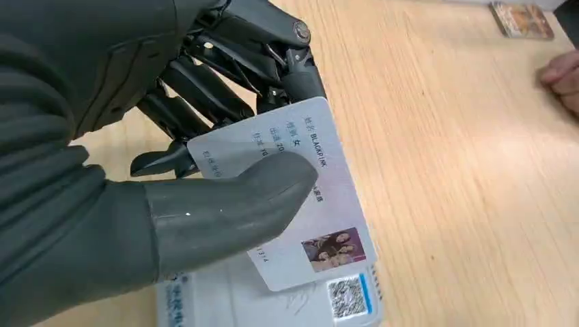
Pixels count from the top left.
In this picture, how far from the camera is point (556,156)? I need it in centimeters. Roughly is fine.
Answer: Approximately 30cm.
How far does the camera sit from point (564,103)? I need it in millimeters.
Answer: Approximately 331mm.
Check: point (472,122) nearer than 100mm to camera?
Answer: No.
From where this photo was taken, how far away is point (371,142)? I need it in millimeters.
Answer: Approximately 237mm.
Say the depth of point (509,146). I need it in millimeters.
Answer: Approximately 283mm.
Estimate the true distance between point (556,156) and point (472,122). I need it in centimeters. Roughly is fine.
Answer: Approximately 10cm.
